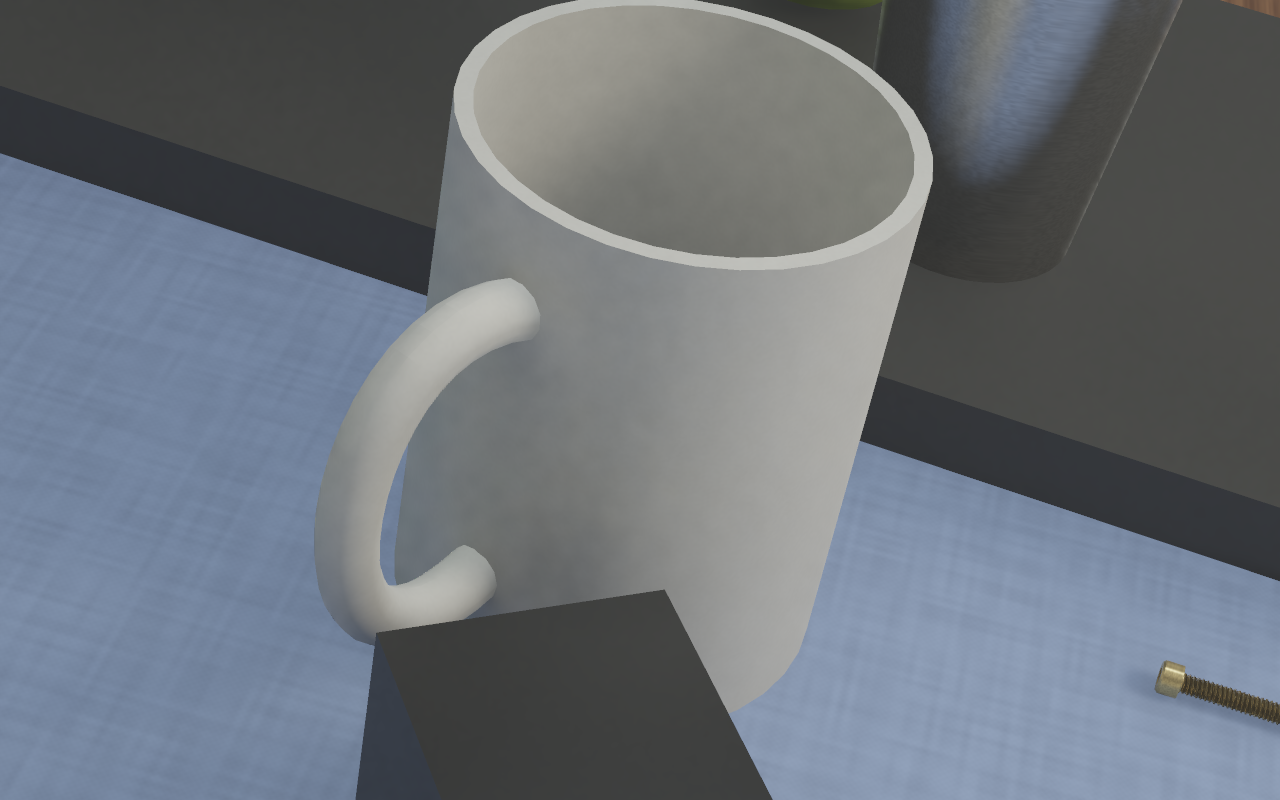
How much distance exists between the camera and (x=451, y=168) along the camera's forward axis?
1.247 feet

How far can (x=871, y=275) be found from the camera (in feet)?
1.218

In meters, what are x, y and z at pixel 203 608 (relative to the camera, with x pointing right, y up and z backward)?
(-0.075, -0.036, -0.425)

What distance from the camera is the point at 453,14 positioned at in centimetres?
55.6

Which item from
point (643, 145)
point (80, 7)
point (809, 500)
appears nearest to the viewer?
point (809, 500)

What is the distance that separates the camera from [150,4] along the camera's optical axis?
539 millimetres

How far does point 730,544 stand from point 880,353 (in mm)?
39

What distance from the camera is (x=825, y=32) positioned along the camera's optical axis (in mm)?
576

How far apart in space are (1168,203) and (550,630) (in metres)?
0.234

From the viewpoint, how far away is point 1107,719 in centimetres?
43.8

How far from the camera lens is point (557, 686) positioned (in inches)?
13.96

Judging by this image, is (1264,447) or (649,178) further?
(1264,447)

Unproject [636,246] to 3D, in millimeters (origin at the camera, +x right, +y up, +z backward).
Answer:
(-1, 22, -357)

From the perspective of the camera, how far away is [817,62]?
410 mm

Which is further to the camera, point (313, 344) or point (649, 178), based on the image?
point (313, 344)

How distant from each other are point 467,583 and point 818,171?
0.302 ft

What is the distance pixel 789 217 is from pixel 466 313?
8.8 cm
